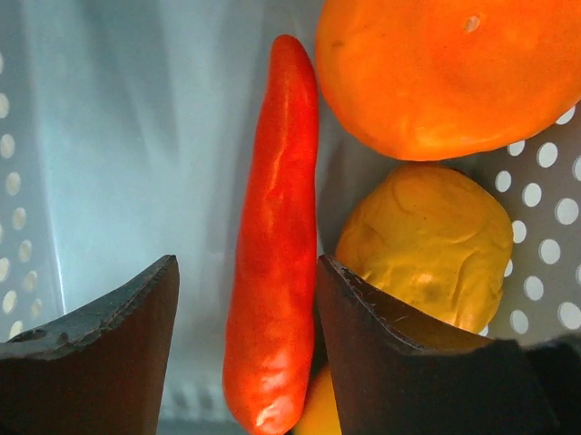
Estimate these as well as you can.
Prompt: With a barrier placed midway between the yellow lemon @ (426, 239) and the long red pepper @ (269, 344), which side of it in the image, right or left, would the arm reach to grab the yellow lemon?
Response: Right

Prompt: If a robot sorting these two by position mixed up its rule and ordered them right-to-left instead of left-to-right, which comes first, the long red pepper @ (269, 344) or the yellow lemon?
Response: The yellow lemon

